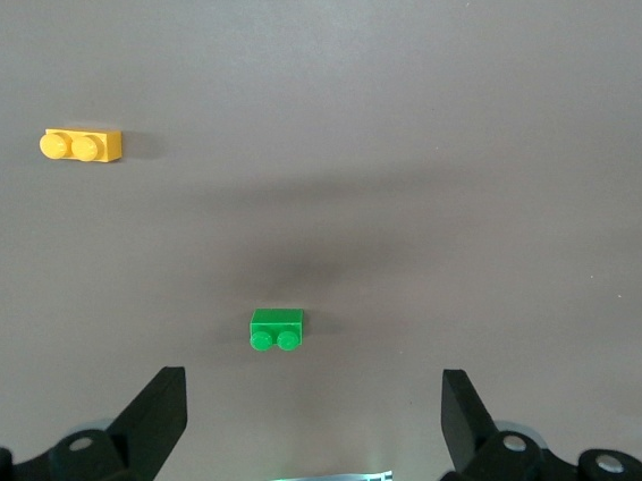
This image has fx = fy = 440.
When the orange-yellow two-stud plastic brick at x=86, y=145 and the small green two-stud brick at x=273, y=327 are slid together sideways, which edge of the orange-yellow two-stud plastic brick at x=86, y=145 makes contact, left or right?

Right

Swiping the small green two-stud brick at x=273, y=327 toward the gripper: right or left, from the camera's view?

Right

Suppose the orange-yellow two-stud plastic brick at x=86, y=145 were carried across to the other side of the gripper. Would the gripper then be to the right of it, as the camera sees it?

No

